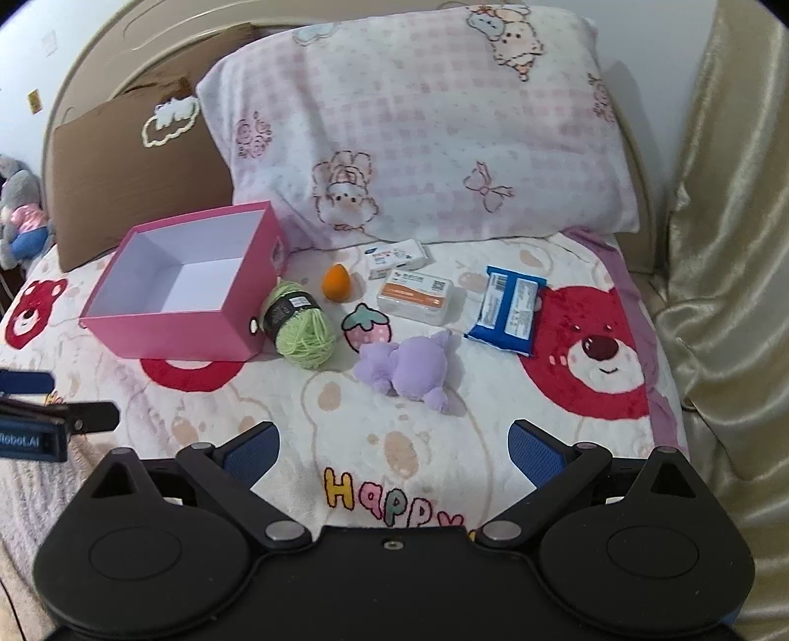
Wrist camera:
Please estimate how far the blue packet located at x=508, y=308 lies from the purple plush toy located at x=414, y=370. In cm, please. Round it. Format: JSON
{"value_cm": 15}

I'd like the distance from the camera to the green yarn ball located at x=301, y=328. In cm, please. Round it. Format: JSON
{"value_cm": 39}

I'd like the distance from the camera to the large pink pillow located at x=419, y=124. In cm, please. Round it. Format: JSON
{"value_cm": 46}

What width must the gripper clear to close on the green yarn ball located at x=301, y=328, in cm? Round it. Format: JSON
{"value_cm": 7}

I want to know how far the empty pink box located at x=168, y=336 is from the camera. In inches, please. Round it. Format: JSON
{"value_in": 16}

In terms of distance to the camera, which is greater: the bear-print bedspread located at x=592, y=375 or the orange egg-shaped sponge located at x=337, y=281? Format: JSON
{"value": "orange egg-shaped sponge"}

